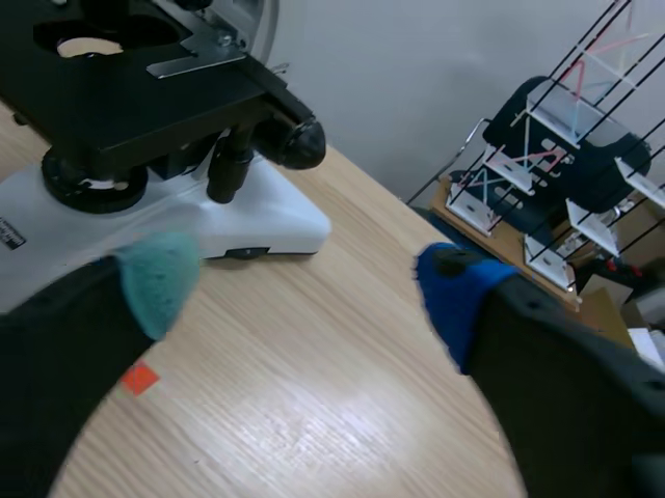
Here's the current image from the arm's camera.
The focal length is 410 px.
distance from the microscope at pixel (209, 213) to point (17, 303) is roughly 14.3 cm
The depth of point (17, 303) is 25.6 cm.
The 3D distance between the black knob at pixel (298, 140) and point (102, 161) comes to 17.3 cm.
